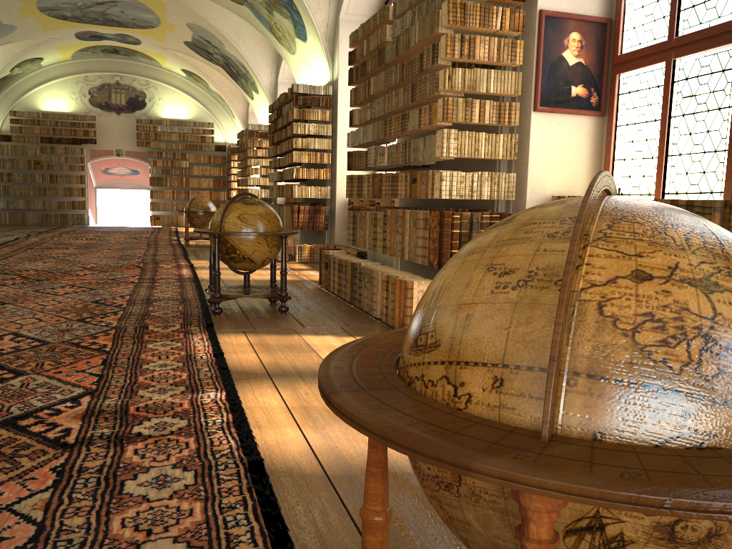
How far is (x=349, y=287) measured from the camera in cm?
844

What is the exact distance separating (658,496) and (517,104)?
20.1 feet

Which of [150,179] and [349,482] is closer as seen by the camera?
[349,482]

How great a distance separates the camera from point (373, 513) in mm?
1748

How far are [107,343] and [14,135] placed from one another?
25577mm

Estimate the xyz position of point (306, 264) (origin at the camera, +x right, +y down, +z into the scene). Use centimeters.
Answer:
(-127, -48, 1349)

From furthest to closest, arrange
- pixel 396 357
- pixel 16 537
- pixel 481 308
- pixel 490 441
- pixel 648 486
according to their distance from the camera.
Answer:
pixel 16 537, pixel 396 357, pixel 481 308, pixel 490 441, pixel 648 486

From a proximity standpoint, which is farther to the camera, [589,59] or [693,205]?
[589,59]

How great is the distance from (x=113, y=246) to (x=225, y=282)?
303 inches

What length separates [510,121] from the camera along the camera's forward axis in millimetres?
6492

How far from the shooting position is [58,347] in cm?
556

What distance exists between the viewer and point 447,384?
4.00 ft

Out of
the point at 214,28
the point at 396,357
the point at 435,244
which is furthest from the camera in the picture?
the point at 214,28

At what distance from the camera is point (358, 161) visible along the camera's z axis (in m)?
9.17

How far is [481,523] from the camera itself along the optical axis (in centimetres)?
121

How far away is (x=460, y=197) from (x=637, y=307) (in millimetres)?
5457

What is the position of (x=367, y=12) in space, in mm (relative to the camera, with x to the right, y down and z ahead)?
(38, -5893, 13598)

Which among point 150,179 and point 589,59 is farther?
point 150,179

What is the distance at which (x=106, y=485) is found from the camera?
9.66 ft

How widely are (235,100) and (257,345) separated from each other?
959 inches

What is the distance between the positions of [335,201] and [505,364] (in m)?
13.2

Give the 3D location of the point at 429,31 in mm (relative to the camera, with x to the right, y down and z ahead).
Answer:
(657, -2659, 6582)

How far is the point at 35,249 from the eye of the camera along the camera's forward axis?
50.0 feet
